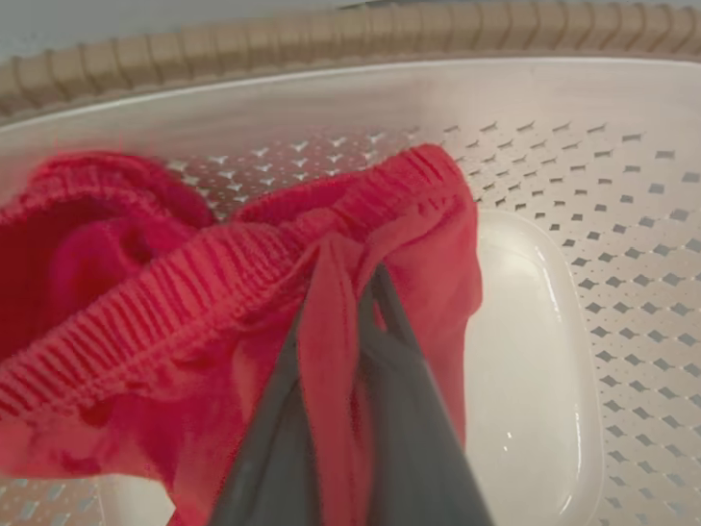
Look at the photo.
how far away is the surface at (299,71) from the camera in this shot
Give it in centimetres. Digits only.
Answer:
12.0
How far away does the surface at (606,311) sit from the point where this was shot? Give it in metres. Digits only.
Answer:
0.245
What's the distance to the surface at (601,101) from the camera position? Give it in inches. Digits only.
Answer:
5.7
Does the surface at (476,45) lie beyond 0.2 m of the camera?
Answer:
No.
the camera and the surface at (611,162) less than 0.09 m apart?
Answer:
No.
